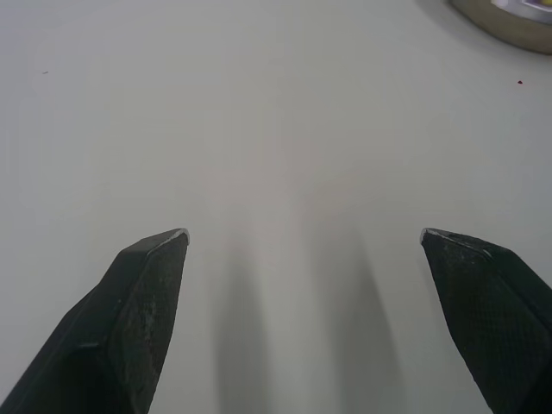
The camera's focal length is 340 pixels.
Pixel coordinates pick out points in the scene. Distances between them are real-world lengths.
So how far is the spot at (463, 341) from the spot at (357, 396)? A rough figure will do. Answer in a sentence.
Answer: The actual distance between the spot at (463, 341) and the spot at (357, 396) is close to 49 millimetres.
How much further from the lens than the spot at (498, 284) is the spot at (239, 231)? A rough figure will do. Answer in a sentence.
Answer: The spot at (239, 231) sits deeper in the scene than the spot at (498, 284), by 76 millimetres.
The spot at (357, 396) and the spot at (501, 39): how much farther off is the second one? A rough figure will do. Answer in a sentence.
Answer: The distance from the camera to the spot at (501, 39) exceeds that to the spot at (357, 396) by 62 millimetres.
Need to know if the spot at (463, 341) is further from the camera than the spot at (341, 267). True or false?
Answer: False.
